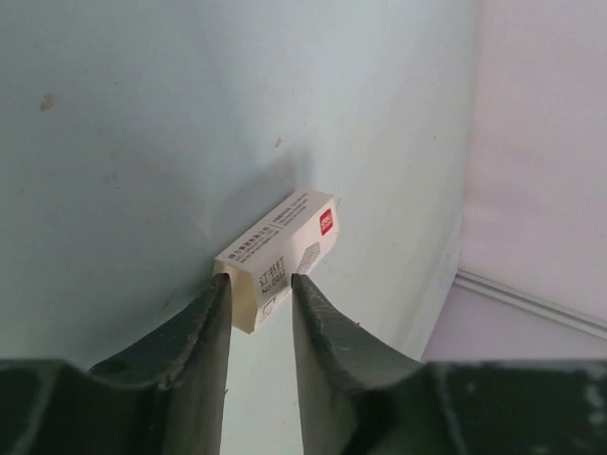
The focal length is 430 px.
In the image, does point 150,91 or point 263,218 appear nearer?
point 150,91

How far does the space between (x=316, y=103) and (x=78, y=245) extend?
0.345 feet

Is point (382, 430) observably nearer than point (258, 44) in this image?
Yes

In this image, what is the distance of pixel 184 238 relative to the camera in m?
0.124

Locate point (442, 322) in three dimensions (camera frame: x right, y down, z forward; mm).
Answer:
(285, 198, 920)

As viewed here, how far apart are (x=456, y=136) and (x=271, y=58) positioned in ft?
1.075

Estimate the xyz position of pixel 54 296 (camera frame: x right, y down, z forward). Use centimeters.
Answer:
(-5.6, 1.6, 9.2)

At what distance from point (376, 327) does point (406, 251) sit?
2.94 inches

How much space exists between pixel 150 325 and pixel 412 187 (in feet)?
0.852

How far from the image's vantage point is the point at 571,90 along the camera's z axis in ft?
1.211

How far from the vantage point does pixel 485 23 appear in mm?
345

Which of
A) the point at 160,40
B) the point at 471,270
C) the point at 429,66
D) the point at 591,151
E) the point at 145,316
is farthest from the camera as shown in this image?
the point at 471,270

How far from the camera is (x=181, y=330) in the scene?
0.091 m

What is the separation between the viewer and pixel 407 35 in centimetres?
22.5

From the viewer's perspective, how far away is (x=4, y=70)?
0.068 m

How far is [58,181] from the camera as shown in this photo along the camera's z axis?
0.084 m

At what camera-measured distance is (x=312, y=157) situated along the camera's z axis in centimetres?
17.7

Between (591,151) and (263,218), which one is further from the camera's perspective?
(591,151)

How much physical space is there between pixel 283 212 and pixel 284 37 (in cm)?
5.9

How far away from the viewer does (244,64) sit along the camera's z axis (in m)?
0.123

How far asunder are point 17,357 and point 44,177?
41 millimetres

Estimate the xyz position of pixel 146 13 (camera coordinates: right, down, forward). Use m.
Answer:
(-0.033, -0.046, 0.089)

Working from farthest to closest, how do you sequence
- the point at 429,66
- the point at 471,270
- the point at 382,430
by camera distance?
the point at 471,270 > the point at 429,66 > the point at 382,430
